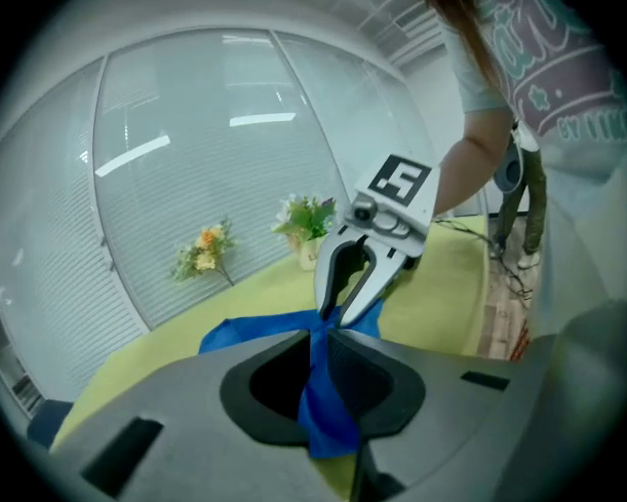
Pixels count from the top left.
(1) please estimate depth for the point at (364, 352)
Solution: I'd estimate 6.8 cm.
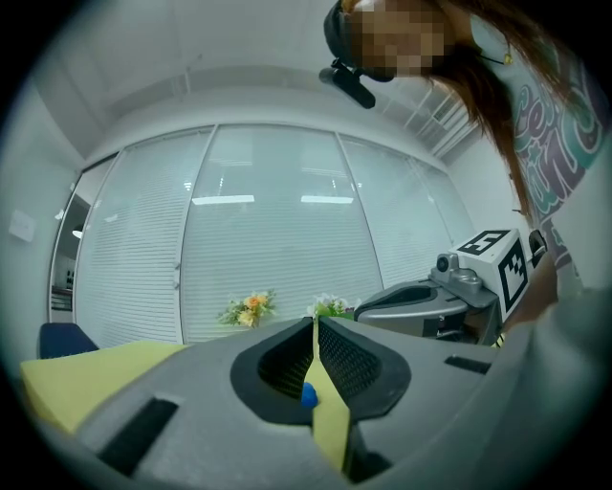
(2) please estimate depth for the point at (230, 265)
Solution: I'd estimate 64.1 cm.
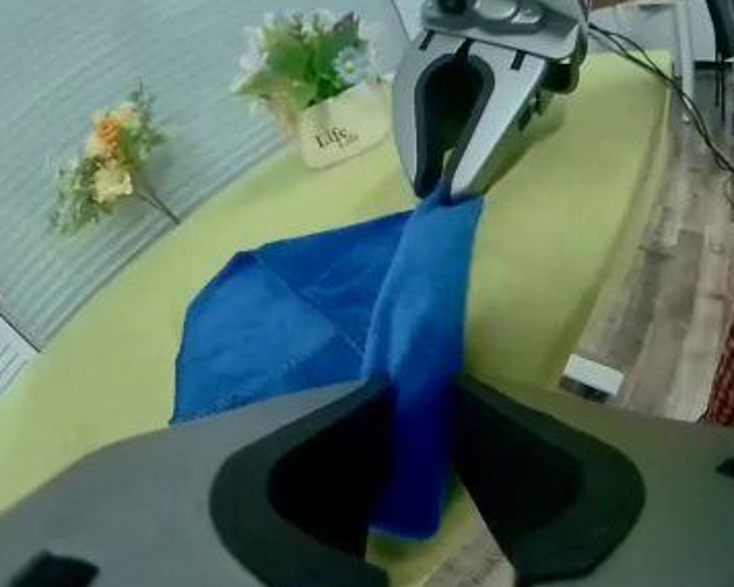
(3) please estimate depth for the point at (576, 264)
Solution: I'd estimate 12.7 cm.
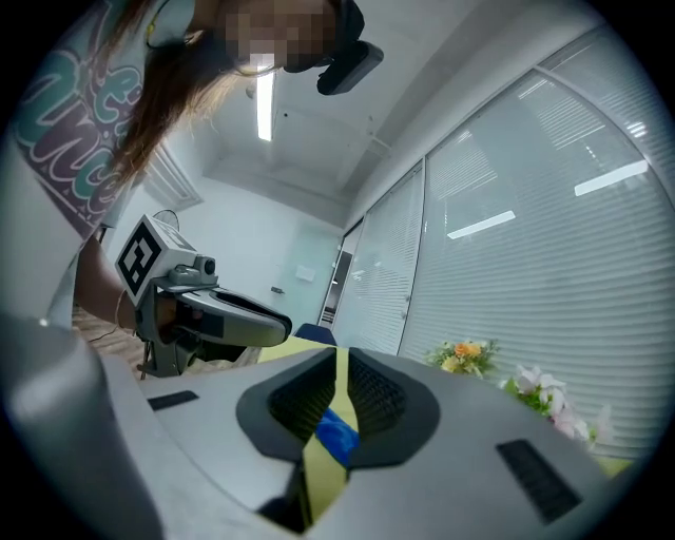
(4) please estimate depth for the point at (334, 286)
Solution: I'd estimate 275.8 cm.
